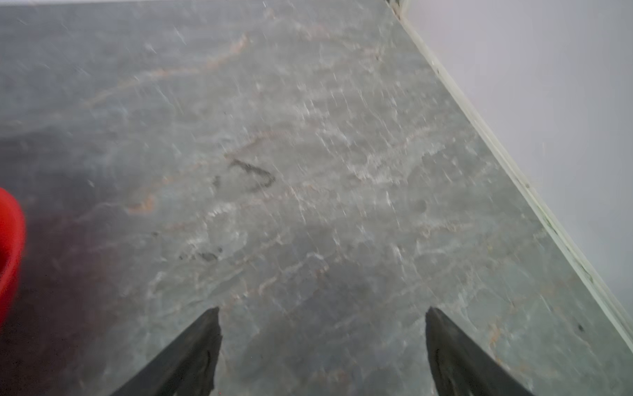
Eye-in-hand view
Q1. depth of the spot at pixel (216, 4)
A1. Roughly 12.4 inches from the viewpoint.

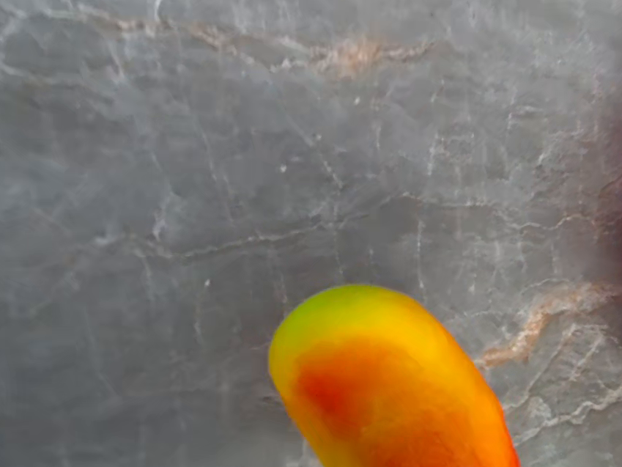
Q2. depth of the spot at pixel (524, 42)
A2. Roughly 7.4 inches from the viewpoint.

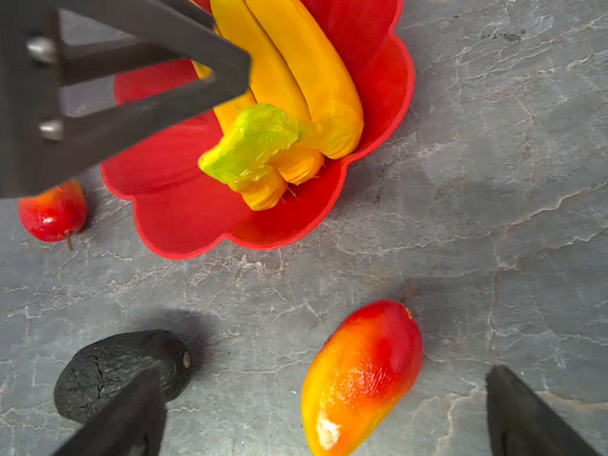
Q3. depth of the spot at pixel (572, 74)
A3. Roughly 8.7 inches from the viewpoint.

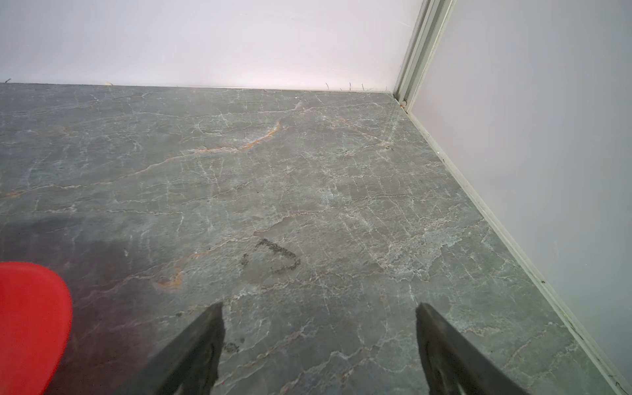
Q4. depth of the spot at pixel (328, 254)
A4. Roughly 7.8 inches from the viewpoint.

